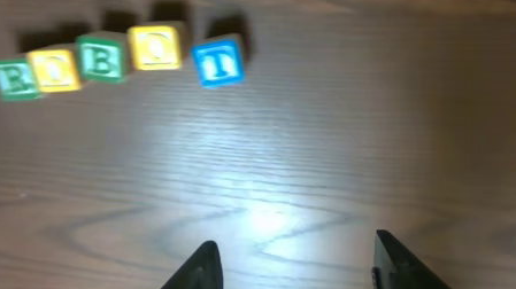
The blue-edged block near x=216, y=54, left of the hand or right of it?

Left

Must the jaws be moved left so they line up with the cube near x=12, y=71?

Yes

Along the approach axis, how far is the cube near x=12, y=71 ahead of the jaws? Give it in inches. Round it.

Around 7 inches

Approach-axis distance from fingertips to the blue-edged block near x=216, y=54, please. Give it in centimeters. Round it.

Around 18 centimeters

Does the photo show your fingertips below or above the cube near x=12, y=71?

Below

